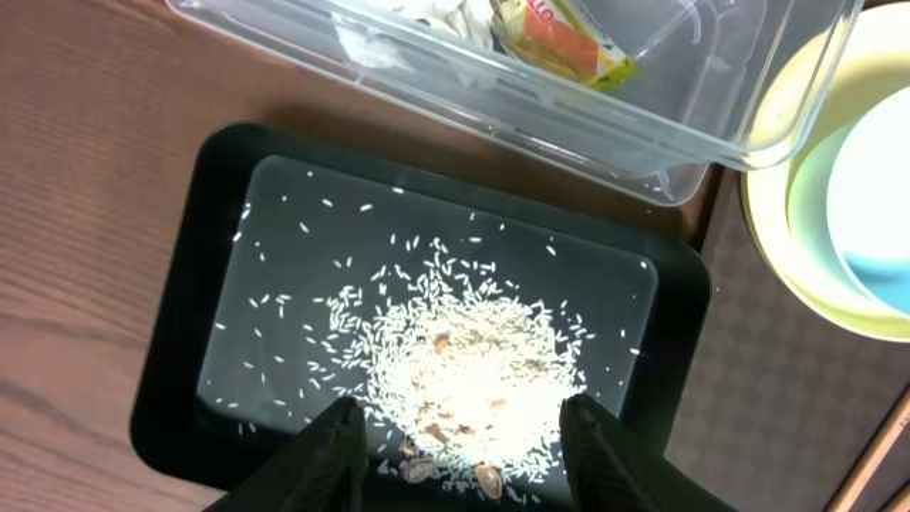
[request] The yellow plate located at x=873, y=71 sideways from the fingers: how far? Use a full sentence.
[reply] Centering the tool tip on the yellow plate located at x=873, y=71 calls for a sideways translation of 0.239m to the right.
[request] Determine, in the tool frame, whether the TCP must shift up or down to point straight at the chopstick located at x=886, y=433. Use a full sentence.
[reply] For pointing at the chopstick located at x=886, y=433, the required vertical shift in the end effector's frame is down.
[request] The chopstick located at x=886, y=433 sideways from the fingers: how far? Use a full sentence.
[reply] Centering the tool tip on the chopstick located at x=886, y=433 calls for a sideways translation of 0.255m to the right.
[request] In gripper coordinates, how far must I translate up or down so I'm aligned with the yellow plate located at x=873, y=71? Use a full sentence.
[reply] The TCP, moving up or down in the tool frame to center on the yellow plate located at x=873, y=71, needs to go 0.052m up.
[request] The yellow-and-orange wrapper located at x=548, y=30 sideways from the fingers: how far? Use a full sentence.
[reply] Centering the tool tip on the yellow-and-orange wrapper located at x=548, y=30 calls for a sideways translation of 0.050m to the right.
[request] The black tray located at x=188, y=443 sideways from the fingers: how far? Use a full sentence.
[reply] Centering the tool tip on the black tray located at x=188, y=443 calls for a sideways translation of 0.154m to the left.
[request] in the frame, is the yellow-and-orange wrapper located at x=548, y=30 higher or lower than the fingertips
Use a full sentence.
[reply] The yellow-and-orange wrapper located at x=548, y=30 is higher in the frame.
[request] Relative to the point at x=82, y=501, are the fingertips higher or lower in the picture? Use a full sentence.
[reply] The fingertips are higher in the picture.
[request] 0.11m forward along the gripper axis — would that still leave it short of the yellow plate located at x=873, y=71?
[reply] yes
